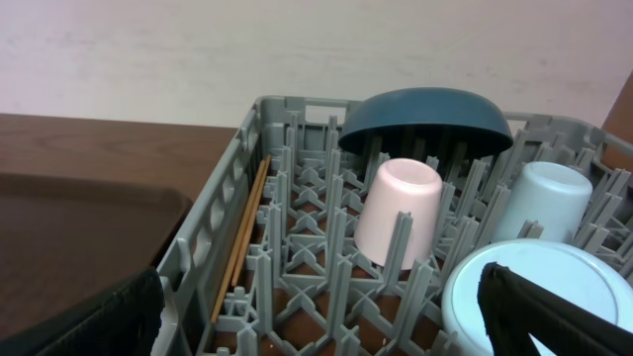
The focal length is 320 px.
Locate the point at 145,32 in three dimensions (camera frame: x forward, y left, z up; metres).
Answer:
(0.533, 0.281, 0.242)

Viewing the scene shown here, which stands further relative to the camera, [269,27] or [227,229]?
[269,27]

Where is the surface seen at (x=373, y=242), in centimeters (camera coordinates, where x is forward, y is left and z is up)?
(30.0, -5.6, -6.2)

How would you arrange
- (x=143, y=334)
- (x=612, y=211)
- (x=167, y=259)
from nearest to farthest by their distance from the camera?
(x=143, y=334) < (x=167, y=259) < (x=612, y=211)

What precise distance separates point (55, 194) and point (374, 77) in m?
0.502

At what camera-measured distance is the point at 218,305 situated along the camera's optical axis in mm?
257

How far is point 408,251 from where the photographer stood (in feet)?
0.950

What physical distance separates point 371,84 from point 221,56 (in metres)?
0.266

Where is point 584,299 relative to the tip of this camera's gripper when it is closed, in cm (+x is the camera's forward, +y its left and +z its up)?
(8.1, -14.9, -3.3)

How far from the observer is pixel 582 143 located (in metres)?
0.464

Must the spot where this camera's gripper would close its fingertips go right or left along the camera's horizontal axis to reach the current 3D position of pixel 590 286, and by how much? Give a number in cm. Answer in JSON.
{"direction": "right", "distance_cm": 15.7}

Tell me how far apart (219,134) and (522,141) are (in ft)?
1.616

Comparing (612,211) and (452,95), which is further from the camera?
(612,211)

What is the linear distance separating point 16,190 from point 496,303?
528 millimetres

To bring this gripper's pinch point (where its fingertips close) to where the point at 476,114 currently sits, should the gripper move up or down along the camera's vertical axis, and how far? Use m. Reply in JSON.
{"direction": "up", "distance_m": 0.095}

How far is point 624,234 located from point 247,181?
1.464 ft

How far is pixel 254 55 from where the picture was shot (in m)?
0.549

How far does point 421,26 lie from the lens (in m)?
0.524

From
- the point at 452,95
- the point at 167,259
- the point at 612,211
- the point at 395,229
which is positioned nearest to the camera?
the point at 167,259

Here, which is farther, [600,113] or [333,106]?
[600,113]

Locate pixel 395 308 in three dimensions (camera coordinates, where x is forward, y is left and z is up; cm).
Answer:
(28.3, -7.2, -11.6)

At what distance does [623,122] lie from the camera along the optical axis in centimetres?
56.3

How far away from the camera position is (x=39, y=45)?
0.549 metres

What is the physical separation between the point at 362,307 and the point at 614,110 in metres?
0.641

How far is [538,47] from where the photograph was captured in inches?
21.25

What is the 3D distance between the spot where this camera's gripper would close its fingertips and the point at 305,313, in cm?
19.6

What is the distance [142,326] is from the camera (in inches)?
3.39
